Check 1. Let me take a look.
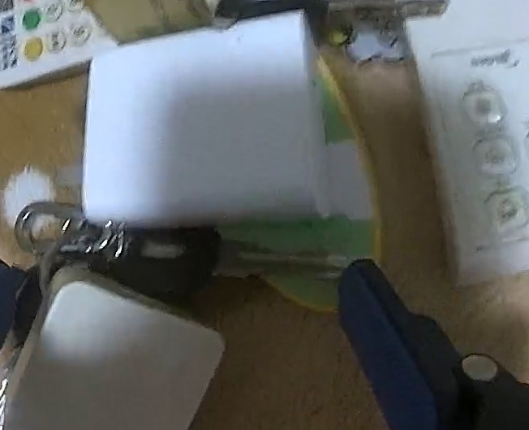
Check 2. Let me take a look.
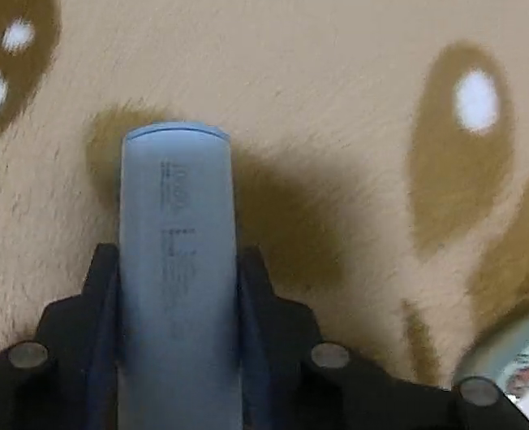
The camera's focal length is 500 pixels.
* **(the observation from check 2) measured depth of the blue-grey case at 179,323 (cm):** 10.2
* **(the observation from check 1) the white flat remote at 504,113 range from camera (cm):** 12.7
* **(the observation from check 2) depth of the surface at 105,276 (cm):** 10.3
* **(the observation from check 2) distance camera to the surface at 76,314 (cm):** 8.9
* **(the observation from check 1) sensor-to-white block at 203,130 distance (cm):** 11.9
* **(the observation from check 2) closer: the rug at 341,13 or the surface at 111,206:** surface at 111,206
